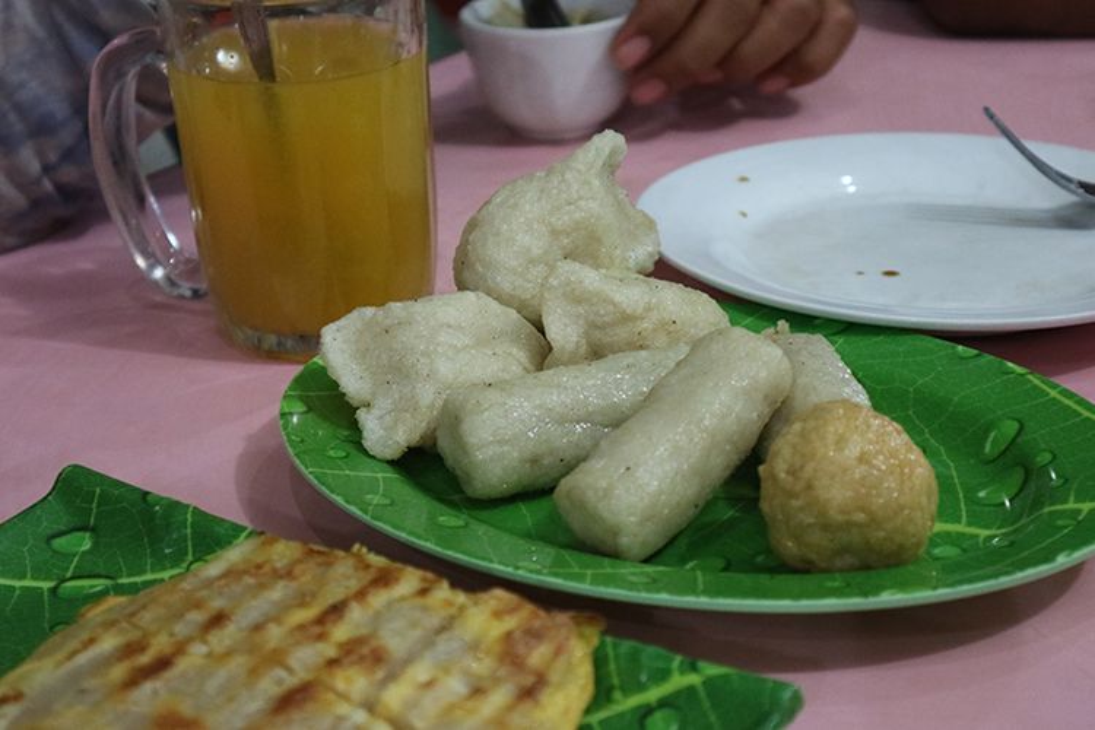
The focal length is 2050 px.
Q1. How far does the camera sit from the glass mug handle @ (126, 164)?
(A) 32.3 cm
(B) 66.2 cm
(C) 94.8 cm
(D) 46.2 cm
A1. B

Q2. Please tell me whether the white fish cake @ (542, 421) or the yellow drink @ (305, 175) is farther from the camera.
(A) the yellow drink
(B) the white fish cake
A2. A

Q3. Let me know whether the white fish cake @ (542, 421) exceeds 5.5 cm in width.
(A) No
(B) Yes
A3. A

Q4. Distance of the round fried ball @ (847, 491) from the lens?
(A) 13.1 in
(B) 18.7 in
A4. B

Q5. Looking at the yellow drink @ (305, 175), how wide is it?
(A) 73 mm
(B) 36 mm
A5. A

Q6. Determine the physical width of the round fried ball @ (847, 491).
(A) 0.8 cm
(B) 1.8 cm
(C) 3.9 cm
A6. C

